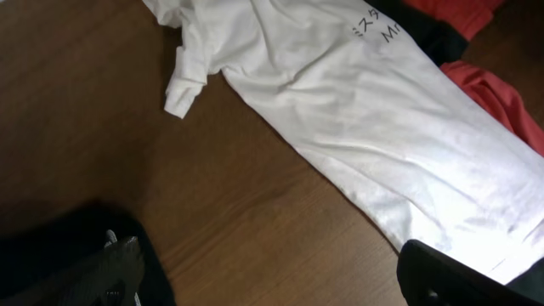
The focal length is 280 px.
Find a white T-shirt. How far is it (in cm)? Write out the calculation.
Pixel: (357, 111)
Endpoints: (318, 170), (403, 29)
Apparent span = sqrt((403 - 318)^2 + (170 - 29)^2) = 165 px
Real span ≈ 18.6 cm
Distance from the camera = focal length * real span / apparent span = 280 * 18.6 / 165 = 31.6 cm
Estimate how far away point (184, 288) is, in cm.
29.6
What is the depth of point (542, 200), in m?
0.290
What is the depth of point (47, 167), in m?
0.324
